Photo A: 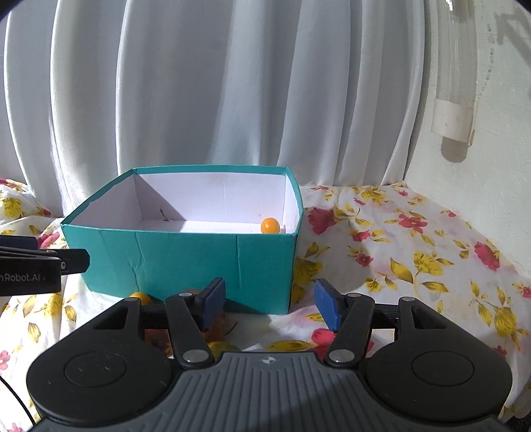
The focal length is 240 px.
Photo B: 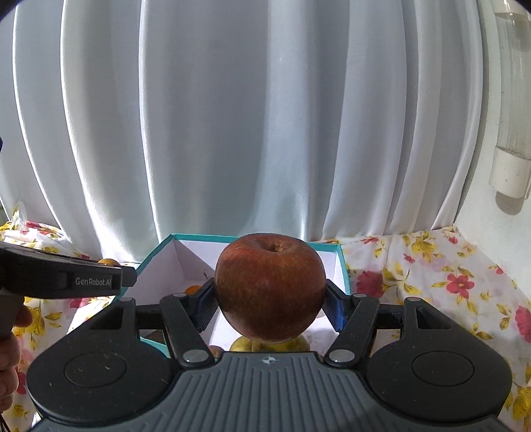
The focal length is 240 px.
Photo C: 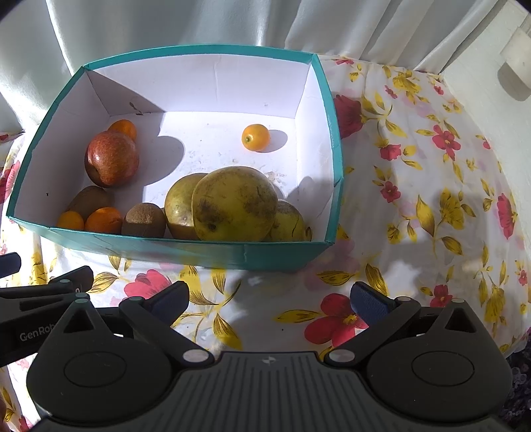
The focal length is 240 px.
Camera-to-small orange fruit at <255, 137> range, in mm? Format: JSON {"answer_mm": 266}
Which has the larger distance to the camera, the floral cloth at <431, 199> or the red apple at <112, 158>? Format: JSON {"answer": "floral cloth"}
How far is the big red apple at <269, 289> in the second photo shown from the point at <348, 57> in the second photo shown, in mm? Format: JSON {"answer_mm": 410}
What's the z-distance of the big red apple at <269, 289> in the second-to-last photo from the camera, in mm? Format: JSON {"answer_mm": 103}
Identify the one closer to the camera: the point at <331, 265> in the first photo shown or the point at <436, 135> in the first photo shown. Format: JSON {"answer": "point at <331, 265> in the first photo shown"}
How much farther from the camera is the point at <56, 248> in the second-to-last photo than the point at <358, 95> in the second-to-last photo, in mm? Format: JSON {"answer_mm": 56}
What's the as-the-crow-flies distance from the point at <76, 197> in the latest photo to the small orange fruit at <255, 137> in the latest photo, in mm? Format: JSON {"answer_mm": 221}
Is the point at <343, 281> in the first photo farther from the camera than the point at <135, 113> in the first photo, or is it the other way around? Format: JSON {"answer": "point at <135, 113> in the first photo"}
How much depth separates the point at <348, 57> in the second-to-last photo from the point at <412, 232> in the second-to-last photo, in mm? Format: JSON {"answer_mm": 214}
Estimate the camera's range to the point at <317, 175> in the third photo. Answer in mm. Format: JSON {"answer_mm": 219}
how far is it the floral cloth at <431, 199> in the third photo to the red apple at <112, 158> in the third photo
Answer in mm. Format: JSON {"answer_mm": 400}
